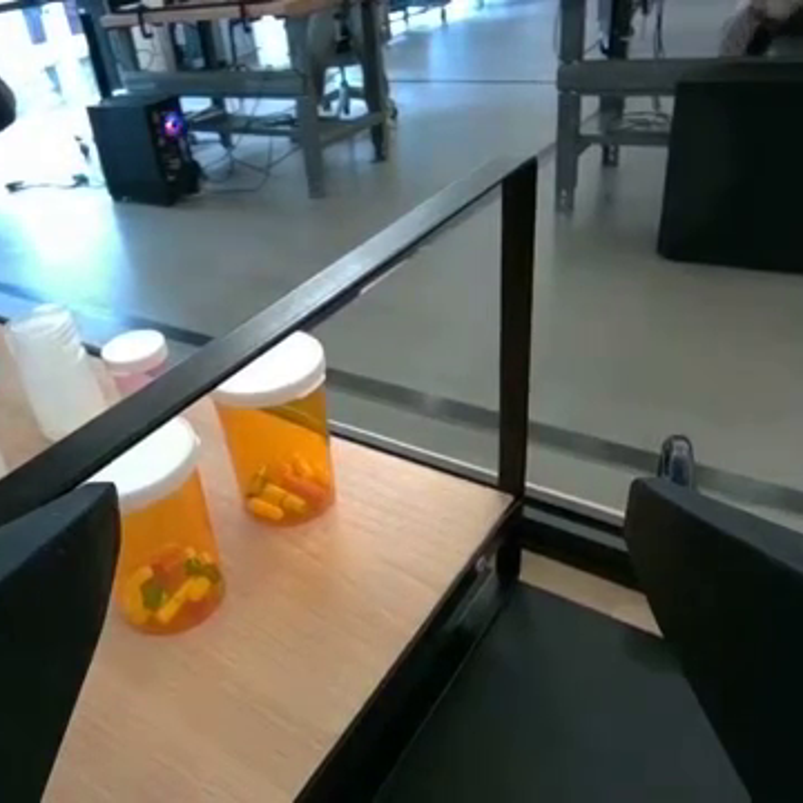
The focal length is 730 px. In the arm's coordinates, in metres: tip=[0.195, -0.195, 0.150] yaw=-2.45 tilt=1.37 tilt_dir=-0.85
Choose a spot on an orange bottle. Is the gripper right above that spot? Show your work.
Orange bottle: pixel (170, 587)
Going straight down, the gripper lands: below the image
Offset right in the image: about -0.074 m
Offset up in the image: about 0.094 m
Image right, in the arm's axes = (cos(yaw), sin(yaw)) = (cos(-2.45), sin(-2.45)) = (-0.770, -0.638)
Image up, in the arm's axes = (-sin(yaw), cos(yaw)) = (0.638, -0.770)
Move = offset right * image right + offset up * image up = -0.074 * (-0.770, -0.638) + 0.094 * (0.638, -0.770) = (0.117, -0.025) m
Goal = tip + move = (0.195, -0.195) + (0.117, -0.025) = (0.312, -0.220) m
Length of the move = sqrt(0.117^2 + (-0.025)^2) = 0.120 m
Lined up (within 0.02 m)? 0.120 >= 0.02, so no
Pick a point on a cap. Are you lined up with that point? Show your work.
Cap: pixel (284, 375)
Going straight down, the gripper lands: below the image
Offset right in the image: about -0.030 m
Offset up in the image: about 0.142 m
Image right, in the arm's axes = (cos(yaw), sin(yaw)) = (cos(-2.45), sin(-2.45)) = (-0.770, -0.638)
Image up, in the arm's axes = (-sin(yaw), cos(yaw)) = (0.638, -0.770)
Move = offset right * image right + offset up * image up = -0.030 * (-0.770, -0.638) + 0.142 * (0.638, -0.770) = (0.114, -0.090) m
Goal = tip + move = (0.195, -0.195) + (0.114, -0.090) = (0.309, -0.285) m
Length of the move = sqrt(0.114^2 + (-0.090)^2) = 0.145 m
Lined up (within 0.02 m)? 0.145 >= 0.02, so no
